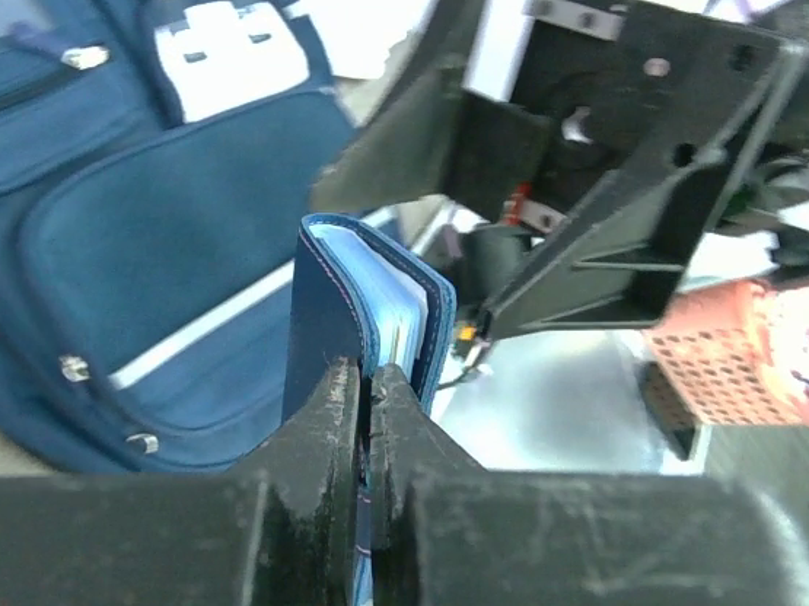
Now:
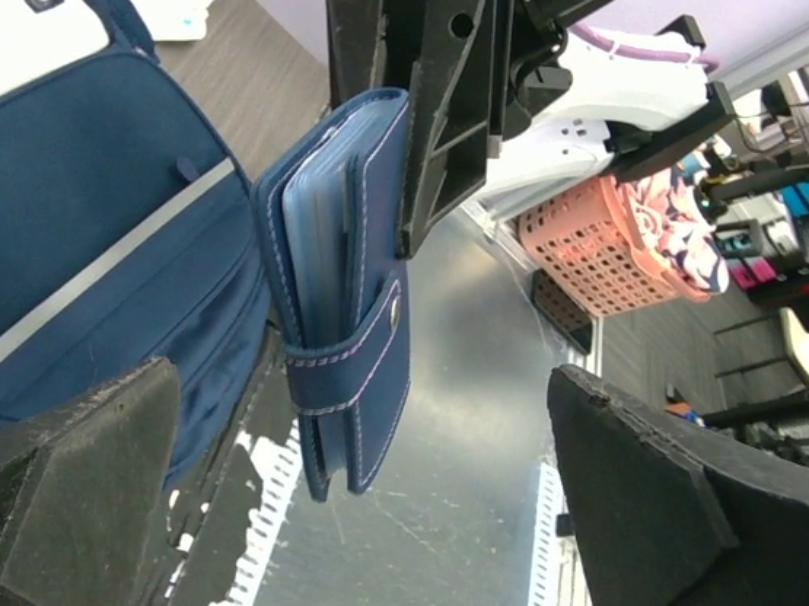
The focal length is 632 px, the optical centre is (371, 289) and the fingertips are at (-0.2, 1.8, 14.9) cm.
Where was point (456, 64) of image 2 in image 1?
[653, 189]
